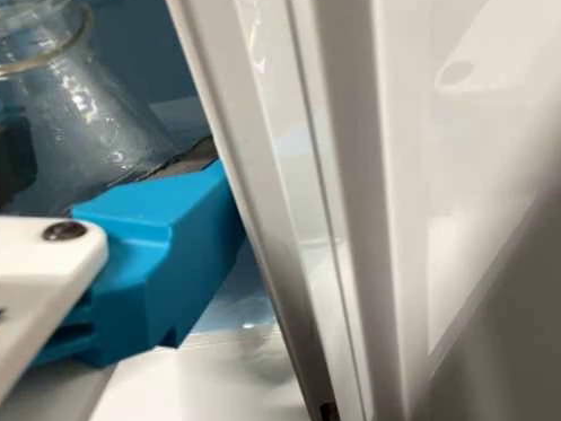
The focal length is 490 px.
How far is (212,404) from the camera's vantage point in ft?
0.83

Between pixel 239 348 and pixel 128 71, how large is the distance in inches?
7.33

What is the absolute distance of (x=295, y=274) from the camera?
0.454 feet

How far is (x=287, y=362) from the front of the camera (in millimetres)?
261

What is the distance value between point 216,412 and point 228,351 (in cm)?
3.6

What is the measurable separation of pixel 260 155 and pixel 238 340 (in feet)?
0.63

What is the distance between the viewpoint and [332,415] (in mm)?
183

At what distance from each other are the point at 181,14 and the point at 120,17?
9.10 inches

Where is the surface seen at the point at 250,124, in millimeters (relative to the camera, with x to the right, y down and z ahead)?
(-6, -18, 107)

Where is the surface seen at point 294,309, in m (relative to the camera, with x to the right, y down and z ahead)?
(0.004, 0.030, 0.149)

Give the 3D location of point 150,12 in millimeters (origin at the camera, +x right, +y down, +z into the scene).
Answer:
(-75, -115, 298)

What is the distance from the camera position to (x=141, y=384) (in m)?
0.27

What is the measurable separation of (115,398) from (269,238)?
190mm

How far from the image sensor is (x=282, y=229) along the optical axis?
0.13 meters

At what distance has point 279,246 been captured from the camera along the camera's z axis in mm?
131

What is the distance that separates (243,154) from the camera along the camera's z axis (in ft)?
0.37

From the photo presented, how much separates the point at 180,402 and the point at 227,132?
0.20 metres

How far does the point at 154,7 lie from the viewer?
11.66 inches
